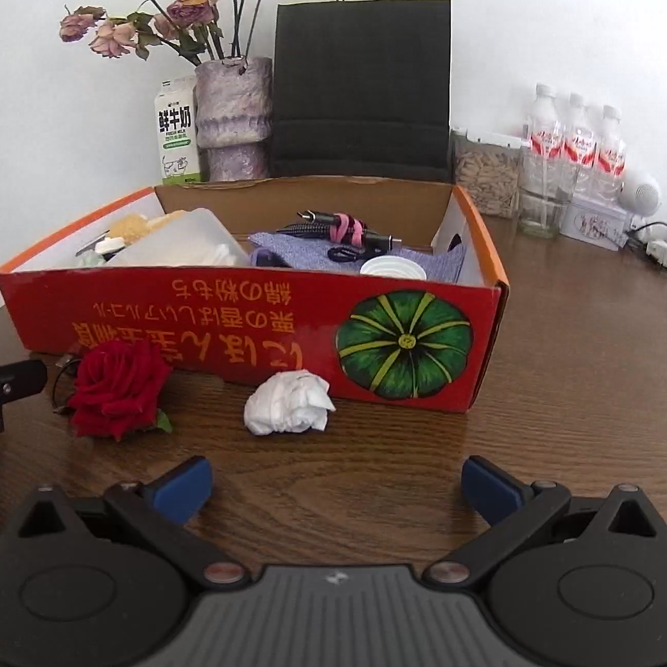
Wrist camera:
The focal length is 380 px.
Starting at the camera, which would the arm touch after the longer straight move, the crumpled white tissue or the jar?

The jar.

From the viewpoint of someone looking back toward the camera, is the crumpled white tissue right of the jar?

Yes.

Which side edge of the image is the crumpled white tissue not nearer to than the jar, left or right?

Right.

In pixel coordinates with the origin at the top-left and y increasing downward, which has the smaller y value: the jar or the crumpled white tissue?

The jar.

